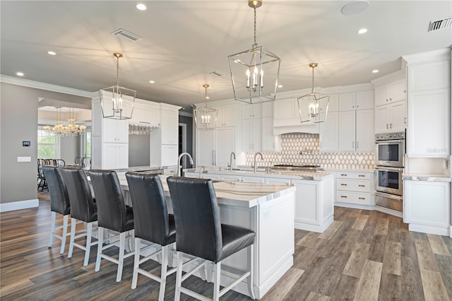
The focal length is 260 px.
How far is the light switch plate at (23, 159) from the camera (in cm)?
556.2
